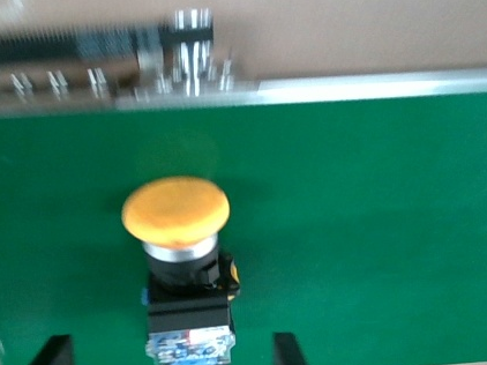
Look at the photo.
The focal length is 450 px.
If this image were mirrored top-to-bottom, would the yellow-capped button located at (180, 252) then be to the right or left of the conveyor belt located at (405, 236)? left
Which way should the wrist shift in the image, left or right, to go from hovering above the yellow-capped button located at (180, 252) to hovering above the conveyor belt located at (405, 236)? right
